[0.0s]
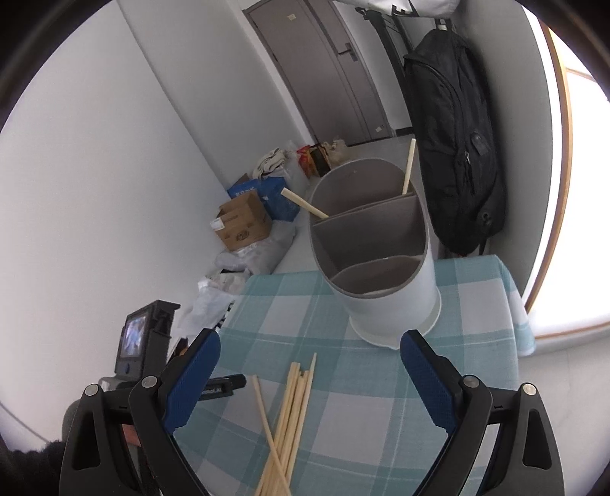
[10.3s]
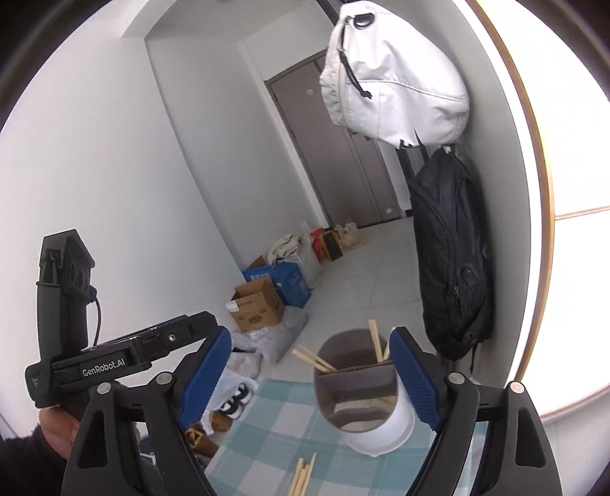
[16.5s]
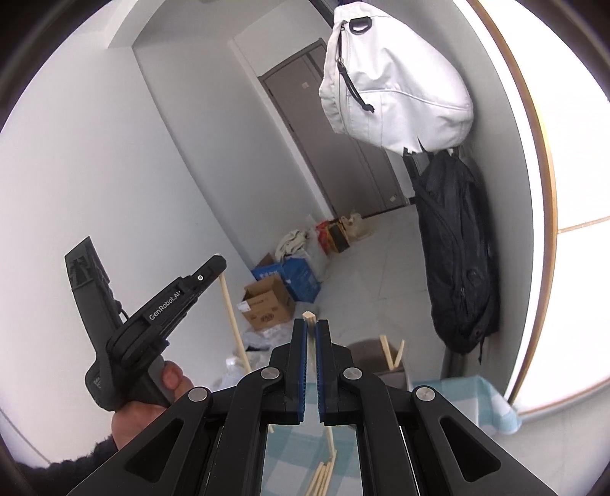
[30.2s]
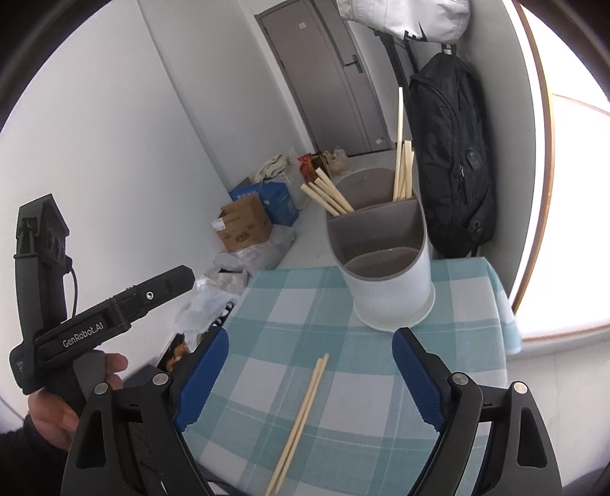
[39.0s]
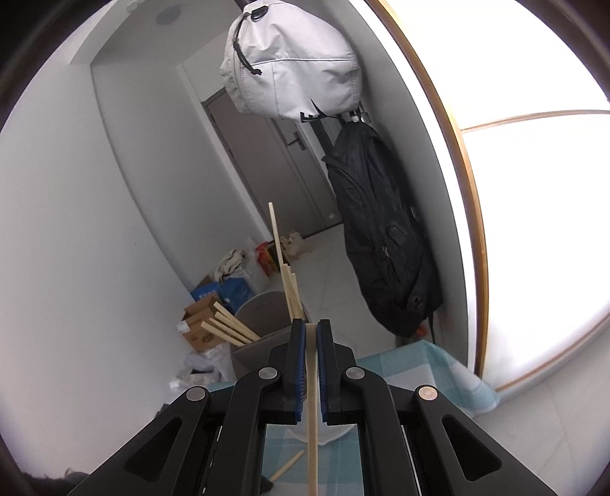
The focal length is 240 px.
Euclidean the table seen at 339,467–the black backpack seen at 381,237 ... 35 centimeters
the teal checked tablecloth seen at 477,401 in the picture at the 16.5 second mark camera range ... 27 centimeters
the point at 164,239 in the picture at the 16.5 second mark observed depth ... 107 centimeters
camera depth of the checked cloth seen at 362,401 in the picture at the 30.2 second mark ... 23 centimeters
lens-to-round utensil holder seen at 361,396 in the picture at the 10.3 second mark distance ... 29 centimeters
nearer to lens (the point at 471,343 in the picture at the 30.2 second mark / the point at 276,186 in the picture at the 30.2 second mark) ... the point at 471,343 in the picture at the 30.2 second mark
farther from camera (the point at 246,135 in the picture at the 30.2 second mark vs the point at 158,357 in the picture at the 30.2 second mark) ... the point at 246,135 in the picture at the 30.2 second mark
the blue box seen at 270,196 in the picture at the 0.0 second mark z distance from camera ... 133 centimeters
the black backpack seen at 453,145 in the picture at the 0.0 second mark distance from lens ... 29 centimeters
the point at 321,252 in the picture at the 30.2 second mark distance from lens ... 122 centimeters
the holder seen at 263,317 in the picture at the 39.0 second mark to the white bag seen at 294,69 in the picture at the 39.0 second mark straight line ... 36 centimeters
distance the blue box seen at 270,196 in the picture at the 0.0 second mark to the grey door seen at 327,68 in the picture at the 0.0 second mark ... 162 centimeters
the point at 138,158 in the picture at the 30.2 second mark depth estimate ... 83 centimeters
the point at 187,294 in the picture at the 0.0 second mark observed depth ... 108 centimeters
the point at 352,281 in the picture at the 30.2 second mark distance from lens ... 25 centimeters
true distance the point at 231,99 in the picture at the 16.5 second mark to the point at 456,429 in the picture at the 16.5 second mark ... 242 centimeters
